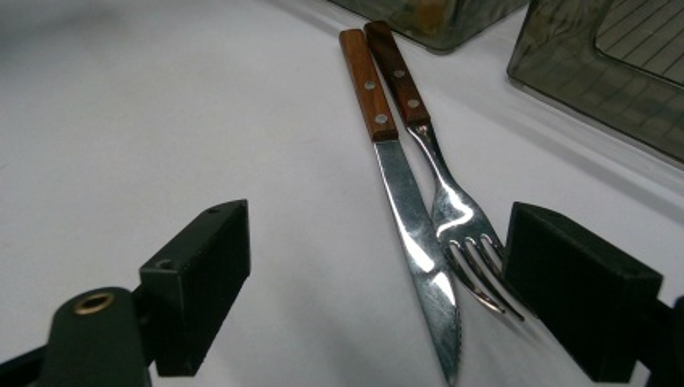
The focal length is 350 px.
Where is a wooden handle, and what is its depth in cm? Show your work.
Location: (371, 99)
Opposite edges: (355, 89), (380, 81)
Size in the image = sqrt((380 - 355)**2 + (89 - 81)**2) = 26 px
Real size ~ 1.4 cm
Distance = focal length * real size / size in the image = 350 * 1.4 / 26 = 18.8 cm
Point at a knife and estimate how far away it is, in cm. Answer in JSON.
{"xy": [428, 265], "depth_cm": 13.1}
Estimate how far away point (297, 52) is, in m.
0.231
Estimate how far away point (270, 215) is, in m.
0.153
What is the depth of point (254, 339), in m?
0.121
